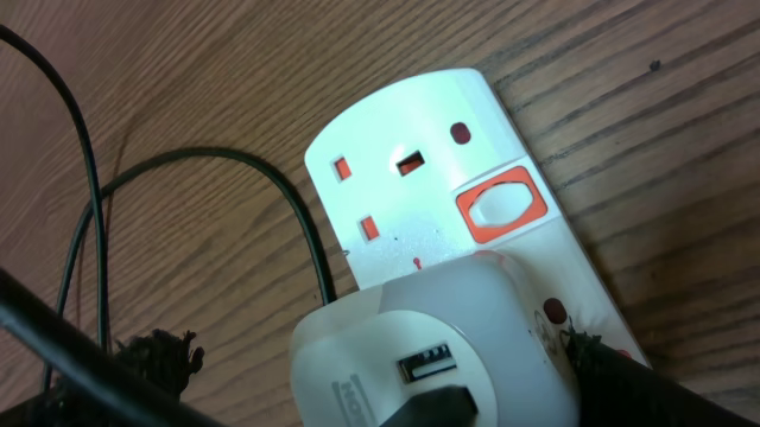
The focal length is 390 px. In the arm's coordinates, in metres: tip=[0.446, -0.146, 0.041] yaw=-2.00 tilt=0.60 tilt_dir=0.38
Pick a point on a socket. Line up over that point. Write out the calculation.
Socket: at (409, 195)
Where the gripper would land: (375, 353)
Offset right in the picture: about -0.002 m
Offset up in the picture: about 0.040 m
Picture right, in the arm's axes = (cos(yaw), sin(yaw)) = (cos(-2.00), sin(-2.00)) = (-0.416, -0.909)
Picture up, in the arm's axes = (-sin(yaw), cos(yaw)) = (0.909, -0.416)
Move = offset right * picture right + offset up * picture up = -0.002 * (-0.416, -0.909) + 0.040 * (0.909, -0.416) = (0.037, -0.015) m
Target = tip + move = (0.446, -0.146) + (0.037, -0.015) = (0.483, -0.161) m
Length of the move = sqrt(0.037^2 + (-0.015)^2) = 0.040 m
Already lined up (within 0.02 m)? 0.040 >= 0.02, so no
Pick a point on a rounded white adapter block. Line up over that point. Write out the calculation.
Rounded white adapter block: at (415, 338)
Where the gripper would land: (375, 353)
Offset right in the picture: about 0.014 m
Offset up in the picture: about 0.008 m
Picture right, in the arm's axes = (cos(yaw), sin(yaw)) = (cos(-2.00), sin(-2.00)) = (-0.416, -0.909)
Picture up, in the arm's axes = (-sin(yaw), cos(yaw)) = (0.909, -0.416)
Move = offset right * picture right + offset up * picture up = 0.014 * (-0.416, -0.909) + 0.008 * (0.909, -0.416) = (0.001, -0.016) m
Target = tip + move = (0.446, -0.146) + (0.001, -0.016) = (0.447, -0.162) m
Length of the move = sqrt(0.001^2 + (-0.016)^2) = 0.016 m
Already lined up (within 0.02 m)? 0.016 < 0.02, so yes
